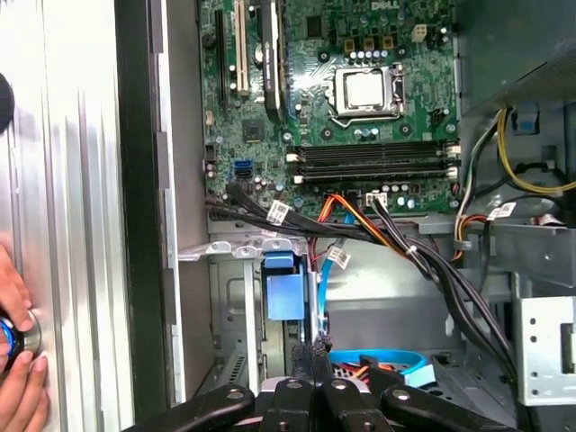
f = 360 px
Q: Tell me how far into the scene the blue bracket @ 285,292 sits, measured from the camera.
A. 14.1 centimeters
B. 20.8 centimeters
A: B.
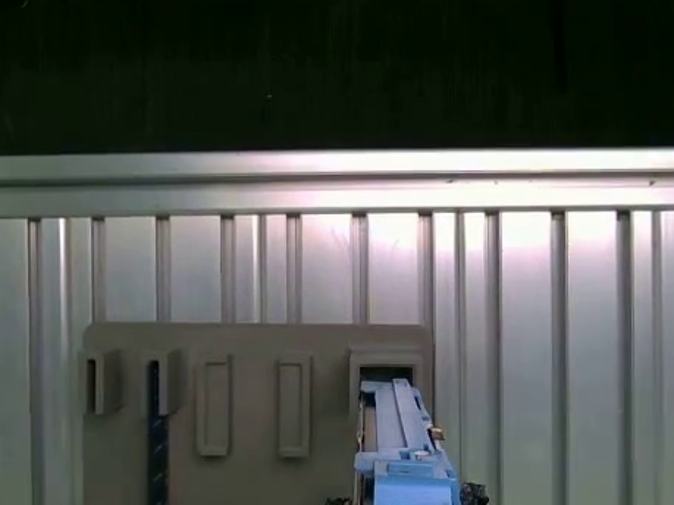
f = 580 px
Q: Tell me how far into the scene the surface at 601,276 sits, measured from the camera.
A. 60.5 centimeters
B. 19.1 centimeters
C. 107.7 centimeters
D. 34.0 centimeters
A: D.
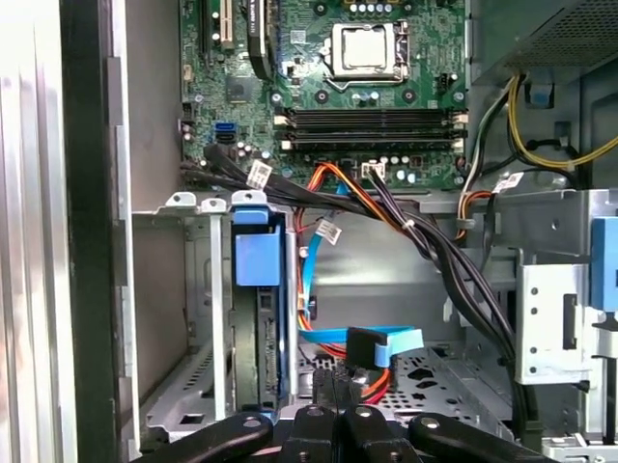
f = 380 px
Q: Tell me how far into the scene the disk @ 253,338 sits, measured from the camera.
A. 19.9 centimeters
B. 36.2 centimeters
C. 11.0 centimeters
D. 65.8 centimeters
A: A.
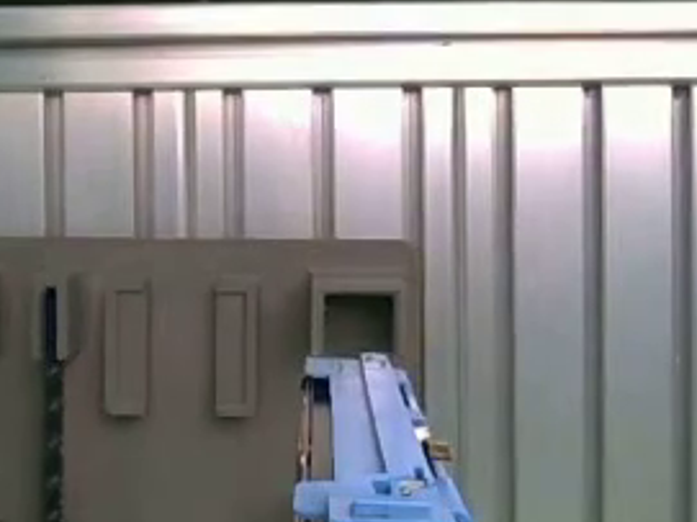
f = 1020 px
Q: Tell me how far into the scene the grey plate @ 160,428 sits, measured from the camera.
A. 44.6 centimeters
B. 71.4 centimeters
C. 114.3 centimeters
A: A.
